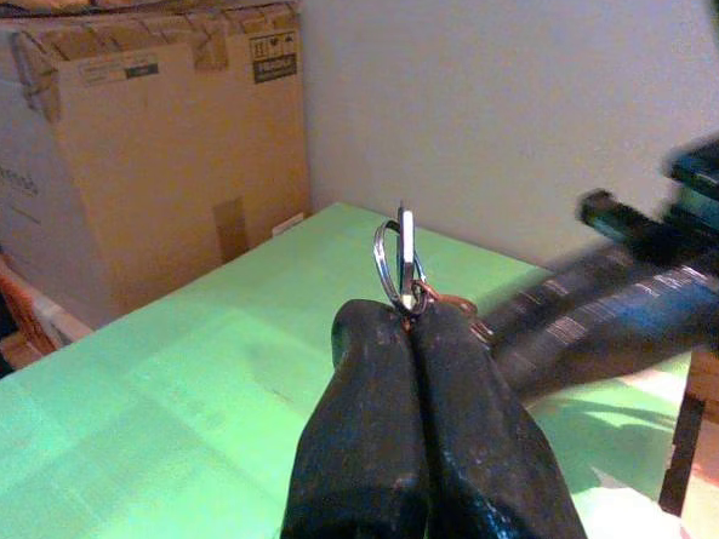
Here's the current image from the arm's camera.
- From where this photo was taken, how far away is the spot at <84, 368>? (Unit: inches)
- Relative to the camera, the spot at <84, 368> sits at a depth of 16 in.
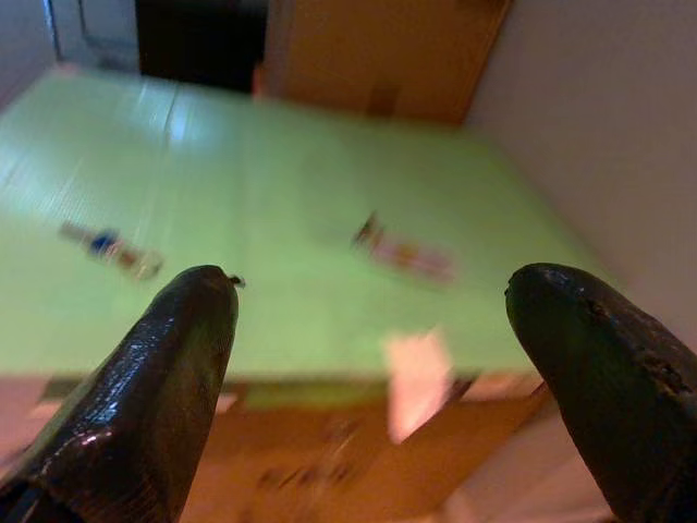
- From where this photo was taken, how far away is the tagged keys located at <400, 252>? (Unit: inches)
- Relative to the camera, the tagged keys located at <400, 252> sits at a depth of 16 in.
